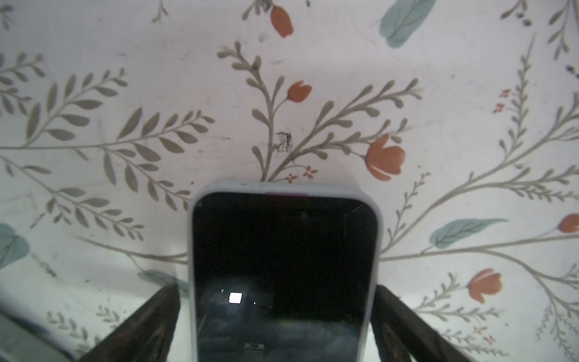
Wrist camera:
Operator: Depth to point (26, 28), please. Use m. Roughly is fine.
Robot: Estimated at 0.07 metres.
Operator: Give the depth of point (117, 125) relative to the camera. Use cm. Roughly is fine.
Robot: The depth is 8 centimetres.
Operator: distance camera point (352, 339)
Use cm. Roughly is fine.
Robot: Its depth is about 10 centimetres.
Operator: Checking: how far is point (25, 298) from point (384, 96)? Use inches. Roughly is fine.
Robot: They're about 7 inches apart.
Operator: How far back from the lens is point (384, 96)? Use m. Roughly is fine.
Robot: It's roughly 0.08 metres from the lens.
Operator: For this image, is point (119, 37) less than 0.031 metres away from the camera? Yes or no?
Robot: No.
